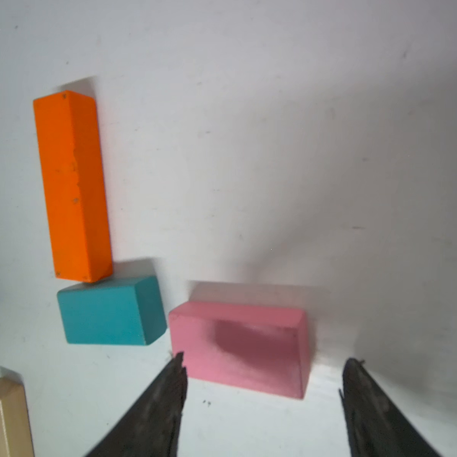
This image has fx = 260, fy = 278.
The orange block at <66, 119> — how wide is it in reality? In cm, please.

3.1 centimetres

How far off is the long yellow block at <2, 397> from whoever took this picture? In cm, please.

17.9 centimetres

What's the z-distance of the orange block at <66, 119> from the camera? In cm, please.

11.9 centimetres

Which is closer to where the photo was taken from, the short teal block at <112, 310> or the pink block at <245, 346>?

the pink block

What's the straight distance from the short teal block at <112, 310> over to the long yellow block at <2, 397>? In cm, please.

14.1 centimetres

